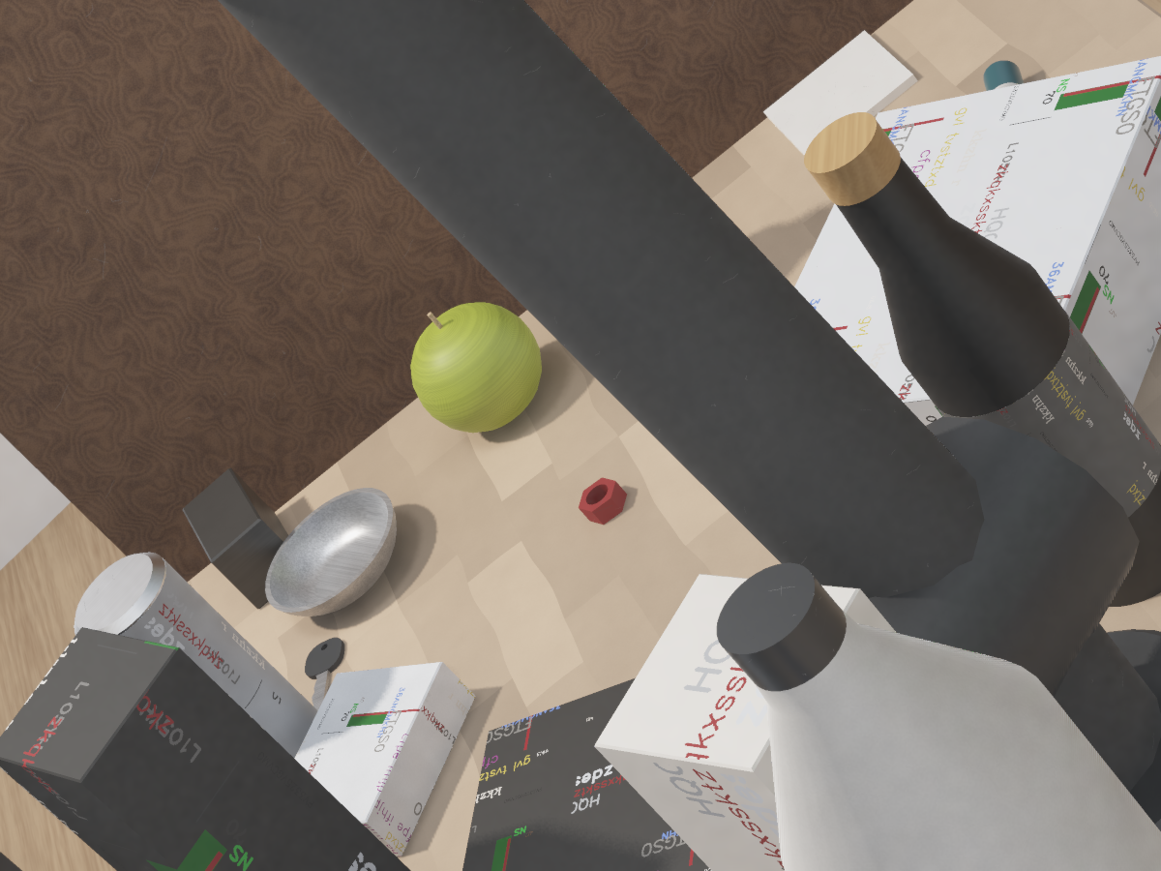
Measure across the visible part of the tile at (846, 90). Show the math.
Real span ~ 6.8 cm
Edges: (787, 139), (891, 55)
Span in pixels = sqrt((891 - 787)**2 + (139 - 55)**2) = 134 px
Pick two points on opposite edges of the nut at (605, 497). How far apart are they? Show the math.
Real span ~ 2.1 cm
Edges: (585, 516), (619, 486)
Span in pixels = sqrt((619 - 585)**2 + (516 - 486)**2) = 45 px
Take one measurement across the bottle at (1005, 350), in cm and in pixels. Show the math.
Real span ~ 5.8 cm
Edges: (935, 404), (1061, 308)
Span in pixels = sqrt((1061 - 935)**2 + (404 - 308)**2) = 158 px
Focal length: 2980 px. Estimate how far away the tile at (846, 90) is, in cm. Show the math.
Depth = focal length * real span / span in pixels = 2980 * 6.8 / 134 = 151.2 cm
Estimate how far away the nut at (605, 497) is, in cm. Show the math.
Depth = focal length * real span / span in pixels = 2980 * 2.1 / 45 = 139.1 cm
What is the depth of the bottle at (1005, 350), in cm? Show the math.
Depth = focal length * real span / span in pixels = 2980 * 5.8 / 158 = 109.4 cm
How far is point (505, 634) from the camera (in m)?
1.397
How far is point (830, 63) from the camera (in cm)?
156.5
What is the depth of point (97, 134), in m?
1.562
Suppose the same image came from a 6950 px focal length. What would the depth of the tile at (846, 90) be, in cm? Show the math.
Depth = focal length * real span / span in pixels = 6950 * 6.8 / 134 = 352.7 cm
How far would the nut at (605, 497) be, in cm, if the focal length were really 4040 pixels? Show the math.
Depth = focal length * real span / span in pixels = 4040 * 2.1 / 45 = 188.5 cm
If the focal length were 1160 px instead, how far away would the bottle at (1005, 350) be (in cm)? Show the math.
Depth = focal length * real span / span in pixels = 1160 * 5.8 / 158 = 42.6 cm
